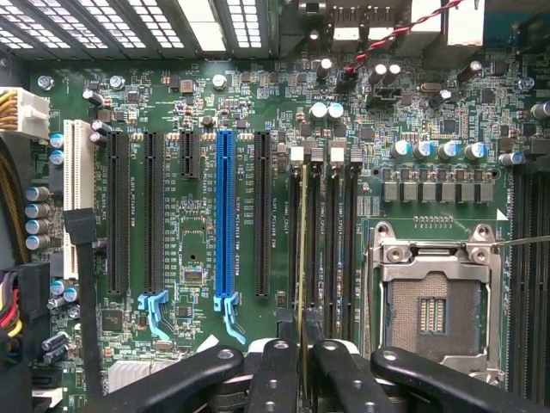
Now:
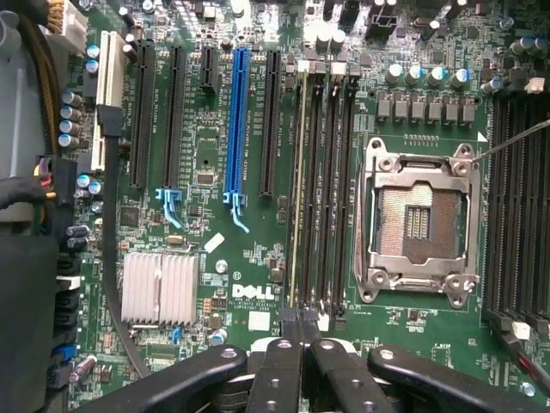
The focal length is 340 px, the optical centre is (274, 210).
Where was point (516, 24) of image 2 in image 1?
[537, 84]
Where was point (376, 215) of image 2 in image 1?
[386, 310]
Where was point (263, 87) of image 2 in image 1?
[252, 169]
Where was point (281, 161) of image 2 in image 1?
[277, 252]
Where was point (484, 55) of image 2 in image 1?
[501, 121]
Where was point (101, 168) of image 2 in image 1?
[75, 276]
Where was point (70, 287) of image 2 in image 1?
[50, 405]
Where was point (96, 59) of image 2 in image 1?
[61, 150]
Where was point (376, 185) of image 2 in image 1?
[385, 278]
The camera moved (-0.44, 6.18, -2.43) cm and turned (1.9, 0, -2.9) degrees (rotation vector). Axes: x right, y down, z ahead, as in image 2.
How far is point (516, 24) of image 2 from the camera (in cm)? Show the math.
In image 1: (537, 84)
Lens distortion: small
Corrected for the turn = (537, 84) rotated by (-1.9, 0, 2.9) degrees = (540, 110)
Parallax in y = 110 - 24 = 86 px
Pixels from centre = 110 - 210 = -100 px
Depth = (focal length × move down - pixels from centre × move ahead) / parallax = (340 × 6.18 - (-100) × (-2.43)) / 86 = (2101.2 - 243) / 86 = 1858.2 / 86 = 21.6 cm
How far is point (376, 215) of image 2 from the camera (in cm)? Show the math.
In image 1: (386, 310)
Lens distortion: small
Corrected for the turn = (386, 310) rotated by (-1.9, 0, 2.9) degrees = (382, 328)
Parallax in y = 328 - 215 = 113 px
Pixels from centre = 328 - 210 = 118 px
Depth = (focal length × move down - pixels from centre × move ahead) / parallax = (340 × 6.18 - 118 × (-2.43)) / 113 = (2101.2 - (-286.74)) / 113 = 2387.94 / 113 = 21.1 cm
